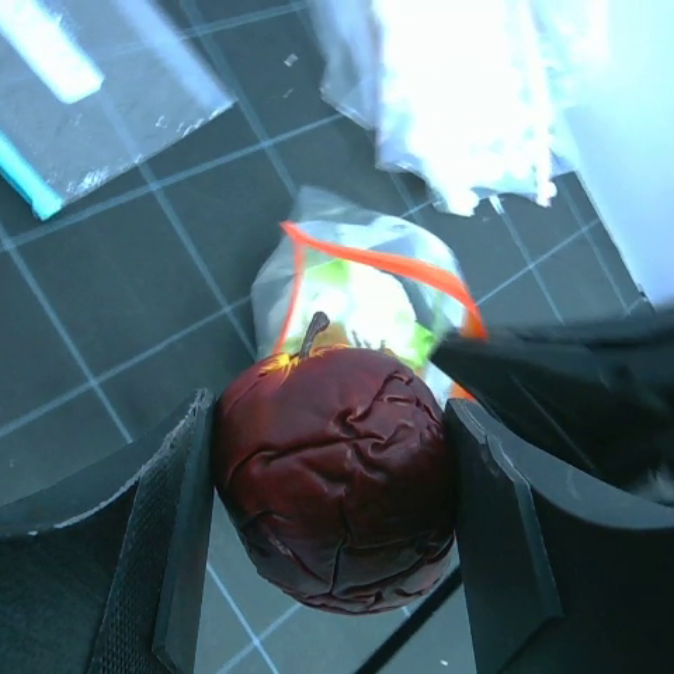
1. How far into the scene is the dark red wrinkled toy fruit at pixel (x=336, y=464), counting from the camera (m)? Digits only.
0.117
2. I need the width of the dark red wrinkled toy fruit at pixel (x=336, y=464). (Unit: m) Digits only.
0.054
